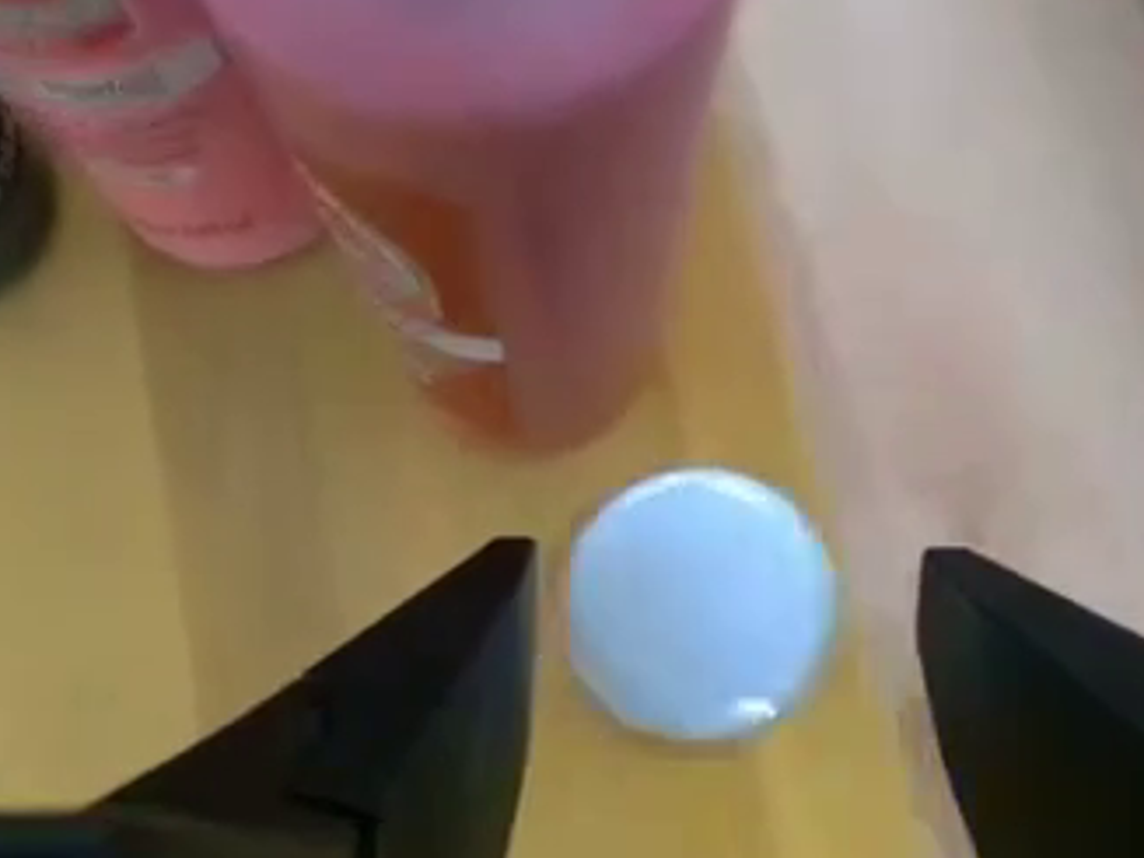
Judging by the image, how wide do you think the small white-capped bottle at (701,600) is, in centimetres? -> 2.7
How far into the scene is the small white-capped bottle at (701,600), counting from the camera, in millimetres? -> 114
